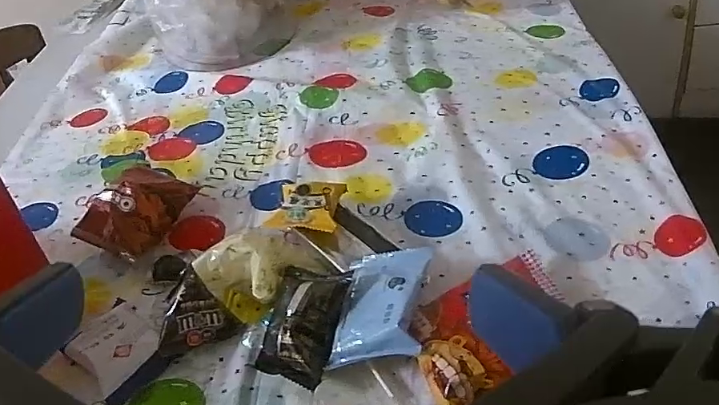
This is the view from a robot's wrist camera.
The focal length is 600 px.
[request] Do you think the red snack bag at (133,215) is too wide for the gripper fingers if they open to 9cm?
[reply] No
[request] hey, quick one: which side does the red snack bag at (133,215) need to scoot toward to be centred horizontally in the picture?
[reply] Right
